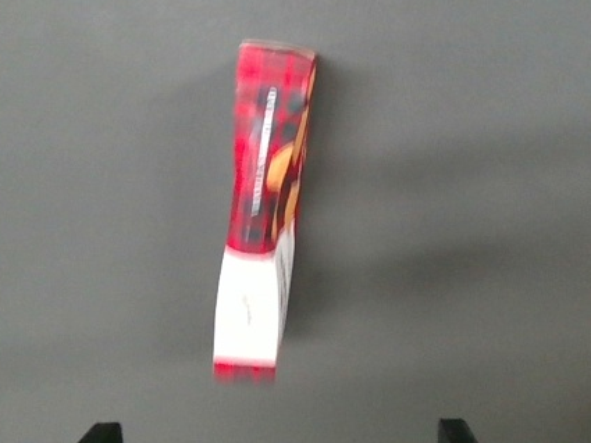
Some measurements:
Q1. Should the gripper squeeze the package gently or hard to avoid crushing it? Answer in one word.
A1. Gently

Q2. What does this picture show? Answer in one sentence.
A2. A slightly blurry view of a narrow red and white package on a plain gray surface, with two dark gripper tips at the bottom edge.

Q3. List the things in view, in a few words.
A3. Red and white box, gray surface, dark gripper tips

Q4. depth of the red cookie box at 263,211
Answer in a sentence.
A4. The image puts the red cookie box at 263,211 at a depth of 339 millimeters.

